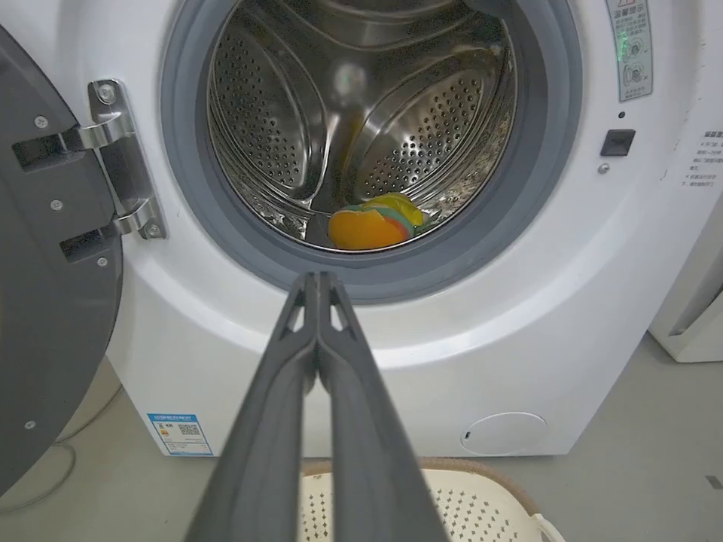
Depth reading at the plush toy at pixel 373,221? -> about 58.4 cm
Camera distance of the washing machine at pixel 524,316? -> about 40.6 cm
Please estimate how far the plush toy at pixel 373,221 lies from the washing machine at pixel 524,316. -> about 26.6 cm
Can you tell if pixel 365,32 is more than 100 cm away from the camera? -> no
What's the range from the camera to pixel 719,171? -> about 31.6 cm
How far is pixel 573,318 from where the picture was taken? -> about 40.2 cm
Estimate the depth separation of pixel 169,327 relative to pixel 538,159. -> about 6.3 cm
